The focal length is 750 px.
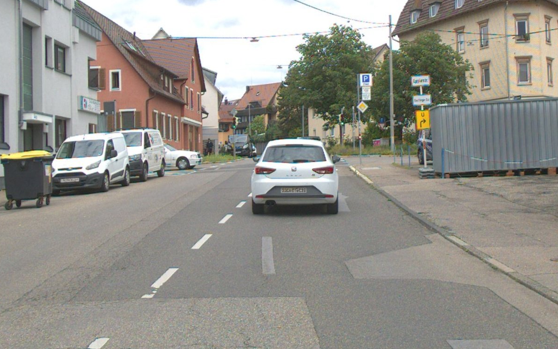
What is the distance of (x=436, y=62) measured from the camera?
54650 mm

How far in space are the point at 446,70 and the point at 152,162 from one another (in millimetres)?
29480

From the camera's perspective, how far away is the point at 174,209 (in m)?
16.9

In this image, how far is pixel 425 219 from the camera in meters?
13.7

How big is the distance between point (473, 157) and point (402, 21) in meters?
52.3

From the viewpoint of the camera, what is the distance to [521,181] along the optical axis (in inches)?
828

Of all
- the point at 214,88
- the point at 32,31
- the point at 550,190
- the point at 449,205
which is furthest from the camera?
the point at 214,88

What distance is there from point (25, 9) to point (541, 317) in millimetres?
25213

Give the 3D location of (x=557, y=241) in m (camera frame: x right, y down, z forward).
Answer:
(3.96, 0.90, 10.68)

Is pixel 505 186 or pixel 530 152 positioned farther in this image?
pixel 530 152

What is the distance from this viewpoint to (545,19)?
2380 inches

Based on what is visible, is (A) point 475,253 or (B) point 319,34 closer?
(A) point 475,253

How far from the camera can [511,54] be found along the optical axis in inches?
2348

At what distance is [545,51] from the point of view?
60.1 metres

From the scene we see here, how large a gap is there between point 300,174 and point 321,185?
42cm

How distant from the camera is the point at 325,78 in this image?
6615 cm

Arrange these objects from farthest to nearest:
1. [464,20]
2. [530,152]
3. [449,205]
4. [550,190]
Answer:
[464,20] > [530,152] > [550,190] > [449,205]

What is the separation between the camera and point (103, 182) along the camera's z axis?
23.2 metres

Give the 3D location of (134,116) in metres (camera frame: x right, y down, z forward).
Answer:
(-10.17, -3.90, 52.90)

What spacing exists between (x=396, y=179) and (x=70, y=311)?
59.4ft

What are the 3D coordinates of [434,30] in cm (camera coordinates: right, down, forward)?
(1425, -1249, 6810)

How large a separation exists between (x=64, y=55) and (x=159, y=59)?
2704 cm
